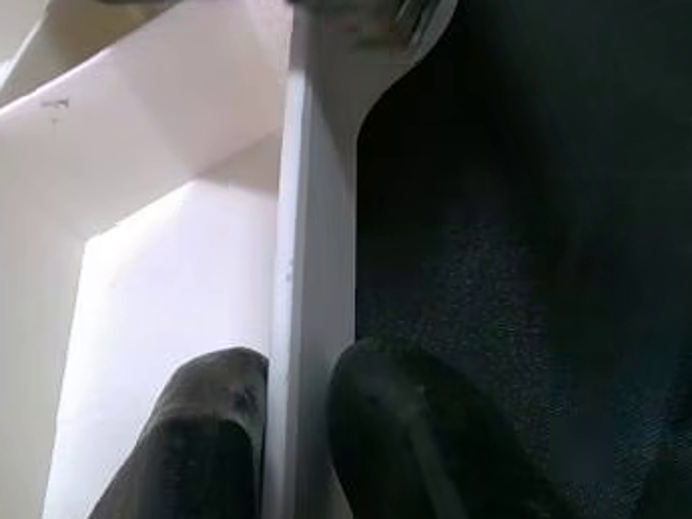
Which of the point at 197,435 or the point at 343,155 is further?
the point at 343,155

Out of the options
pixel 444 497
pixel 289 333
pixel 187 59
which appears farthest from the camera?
pixel 187 59

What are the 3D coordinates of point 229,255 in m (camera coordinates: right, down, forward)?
(-0.020, -0.001, 0.142)

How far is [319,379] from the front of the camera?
0.10 metres

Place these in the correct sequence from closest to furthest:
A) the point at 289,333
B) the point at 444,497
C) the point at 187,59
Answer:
the point at 444,497 → the point at 289,333 → the point at 187,59

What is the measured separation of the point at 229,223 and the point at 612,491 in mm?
76

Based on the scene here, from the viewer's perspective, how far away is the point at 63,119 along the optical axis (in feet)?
0.43

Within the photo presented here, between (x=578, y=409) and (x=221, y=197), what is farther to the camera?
(x=221, y=197)

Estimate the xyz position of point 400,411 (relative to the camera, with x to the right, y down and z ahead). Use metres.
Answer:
(0.005, 0.014, 0.077)

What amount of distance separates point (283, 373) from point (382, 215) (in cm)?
4.6

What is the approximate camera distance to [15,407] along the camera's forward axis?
0.13 m

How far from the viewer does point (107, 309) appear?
0.479 feet

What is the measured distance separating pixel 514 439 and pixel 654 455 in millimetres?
31

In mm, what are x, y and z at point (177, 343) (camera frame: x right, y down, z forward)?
(-29, 14, 138)

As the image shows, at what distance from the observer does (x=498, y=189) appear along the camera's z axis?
12.8cm

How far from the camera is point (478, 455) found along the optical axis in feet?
0.23

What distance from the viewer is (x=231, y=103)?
0.432ft

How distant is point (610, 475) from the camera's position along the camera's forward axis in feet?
0.34

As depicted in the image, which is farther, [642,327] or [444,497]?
[642,327]

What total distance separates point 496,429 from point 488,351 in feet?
0.12

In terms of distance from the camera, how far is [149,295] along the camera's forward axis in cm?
14.4

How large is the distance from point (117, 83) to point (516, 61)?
64 mm

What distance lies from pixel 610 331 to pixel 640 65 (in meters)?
0.04
